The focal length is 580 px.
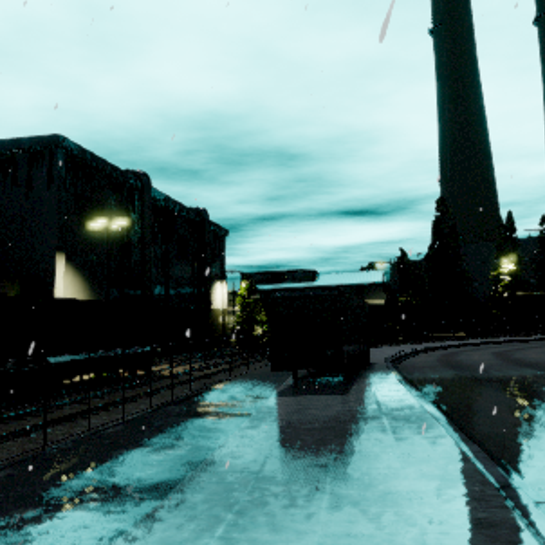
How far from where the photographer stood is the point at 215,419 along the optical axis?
1878 centimetres

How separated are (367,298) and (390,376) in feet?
168

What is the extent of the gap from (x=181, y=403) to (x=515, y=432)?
42.4 ft

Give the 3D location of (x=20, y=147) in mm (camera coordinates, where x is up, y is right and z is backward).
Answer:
(8369, -16545, -38782)

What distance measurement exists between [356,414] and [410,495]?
7.71m

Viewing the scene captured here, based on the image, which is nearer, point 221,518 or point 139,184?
point 221,518

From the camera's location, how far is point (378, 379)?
992 inches

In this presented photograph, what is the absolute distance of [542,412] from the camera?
16381 mm

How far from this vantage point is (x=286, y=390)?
2290cm

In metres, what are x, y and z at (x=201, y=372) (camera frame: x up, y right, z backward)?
(-5.78, -4.05, -34.36)

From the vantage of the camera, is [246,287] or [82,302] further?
[246,287]

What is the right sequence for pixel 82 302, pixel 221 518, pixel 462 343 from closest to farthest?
pixel 221 518, pixel 82 302, pixel 462 343

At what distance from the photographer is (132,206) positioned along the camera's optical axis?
51189mm

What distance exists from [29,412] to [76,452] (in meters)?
6.15

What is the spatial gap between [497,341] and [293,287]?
98.8 ft

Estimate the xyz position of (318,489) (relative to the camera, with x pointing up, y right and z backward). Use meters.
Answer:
(-3.34, 0.74, -9.09)

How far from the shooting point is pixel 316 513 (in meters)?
8.00

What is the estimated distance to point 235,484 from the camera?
9699 millimetres

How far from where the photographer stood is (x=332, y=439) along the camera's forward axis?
1291 cm

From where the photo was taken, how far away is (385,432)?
43.9 ft

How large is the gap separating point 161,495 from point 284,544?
15.0ft

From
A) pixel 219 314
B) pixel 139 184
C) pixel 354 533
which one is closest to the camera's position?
pixel 354 533

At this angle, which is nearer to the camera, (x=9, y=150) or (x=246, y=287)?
(x=9, y=150)
